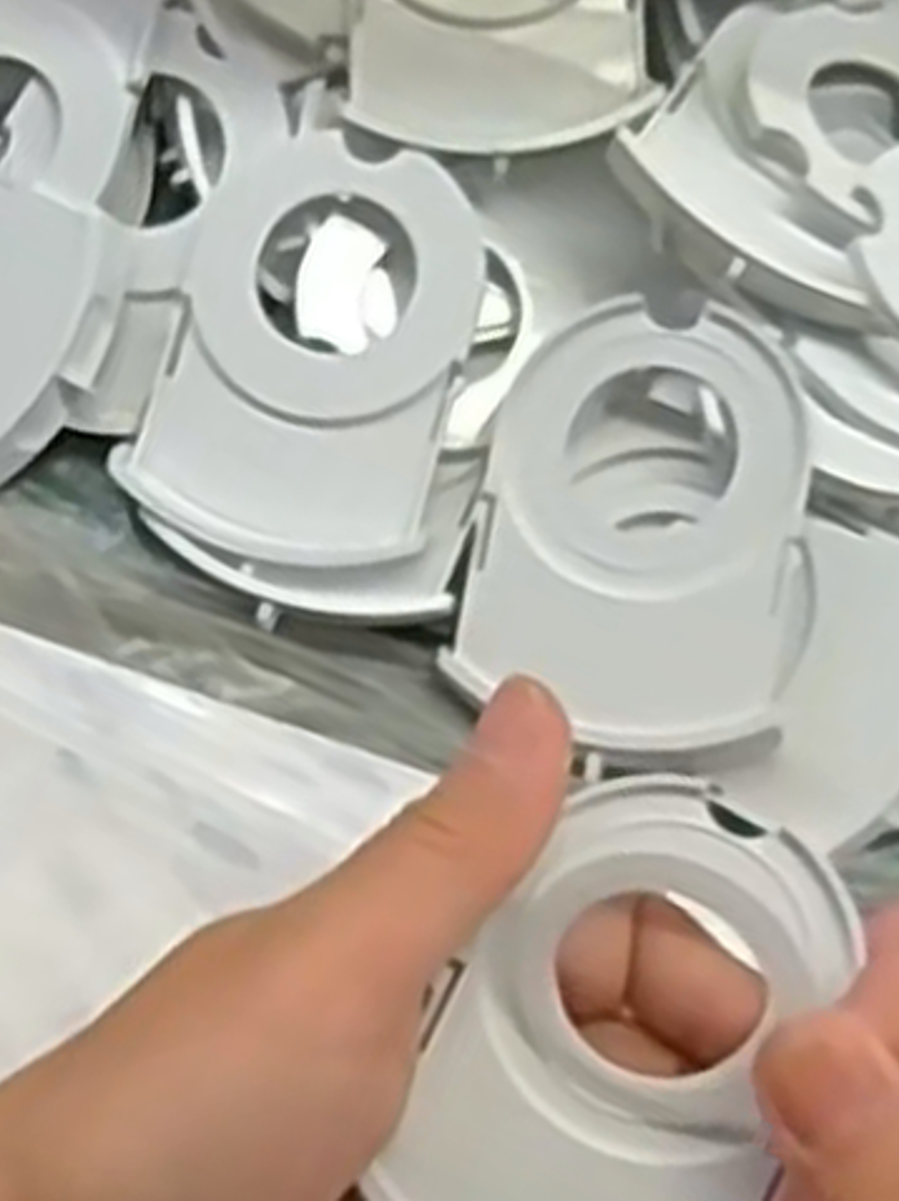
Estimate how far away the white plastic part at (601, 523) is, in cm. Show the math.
Edges: (626, 296), (623, 754)
Real size ≈ 7.9 cm
Size in pixels = √((626 − 623)² + (754 − 296)²) = 458 px
Focal length ≈ 1910 px
Depth = focal length × real size ÷ size in pixels = 1910 × 7.9 ÷ 458 = 32.9 cm
